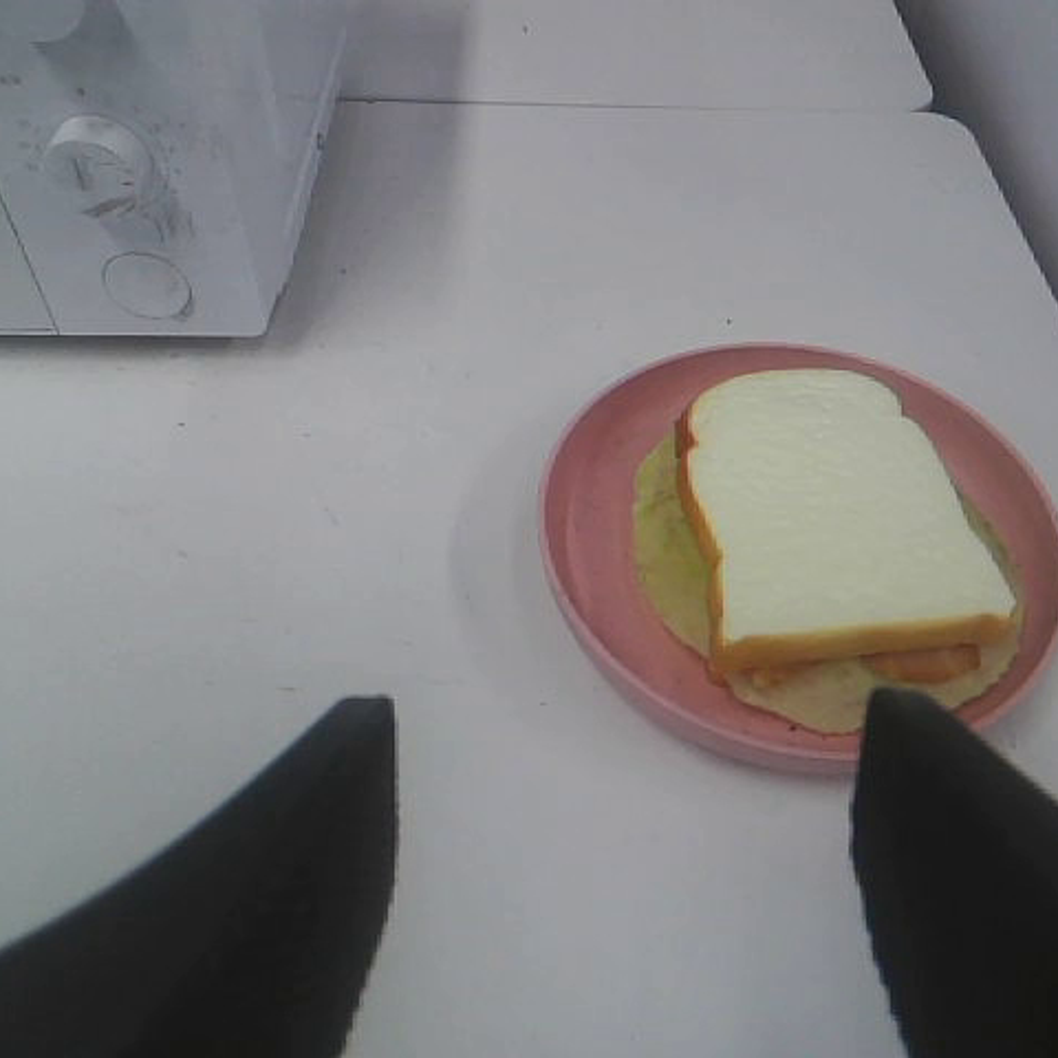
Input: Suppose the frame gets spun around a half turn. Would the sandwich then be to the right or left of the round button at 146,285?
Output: Left
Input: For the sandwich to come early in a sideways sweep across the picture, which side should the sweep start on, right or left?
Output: Right
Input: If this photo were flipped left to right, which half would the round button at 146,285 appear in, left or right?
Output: Right
